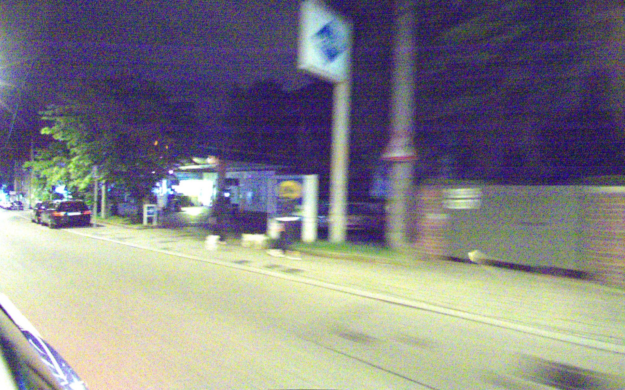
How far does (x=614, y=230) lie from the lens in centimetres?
484

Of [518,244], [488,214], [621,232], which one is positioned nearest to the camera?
[621,232]

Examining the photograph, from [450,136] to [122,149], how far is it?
17.4 metres

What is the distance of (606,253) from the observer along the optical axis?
4922 millimetres

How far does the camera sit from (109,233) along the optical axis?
50.5ft

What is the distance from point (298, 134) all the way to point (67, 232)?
30158 mm

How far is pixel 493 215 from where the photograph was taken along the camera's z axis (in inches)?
246

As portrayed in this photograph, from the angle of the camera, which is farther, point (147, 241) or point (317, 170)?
point (317, 170)

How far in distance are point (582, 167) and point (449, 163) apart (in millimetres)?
5989

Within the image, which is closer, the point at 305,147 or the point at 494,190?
the point at 494,190

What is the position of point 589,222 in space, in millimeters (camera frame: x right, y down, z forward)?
(4500, 438, 5182)

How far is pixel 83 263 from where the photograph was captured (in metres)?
8.02

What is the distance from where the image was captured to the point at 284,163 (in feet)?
87.9

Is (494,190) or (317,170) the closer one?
(494,190)

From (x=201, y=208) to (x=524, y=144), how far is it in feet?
108

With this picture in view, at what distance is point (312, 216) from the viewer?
9.54 meters

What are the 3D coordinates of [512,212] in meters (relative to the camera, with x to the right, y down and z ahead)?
(3.80, 0.33, 6.01)

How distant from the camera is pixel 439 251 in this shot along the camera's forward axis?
676cm

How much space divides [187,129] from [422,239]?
15.8 m

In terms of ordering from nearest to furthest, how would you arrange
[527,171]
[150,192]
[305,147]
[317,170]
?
[527,171], [150,192], [317,170], [305,147]

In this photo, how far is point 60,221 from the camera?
17.1 meters

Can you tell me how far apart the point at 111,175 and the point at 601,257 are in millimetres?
20261

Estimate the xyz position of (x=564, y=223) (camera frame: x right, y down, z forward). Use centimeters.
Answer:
(431, 48, 544)
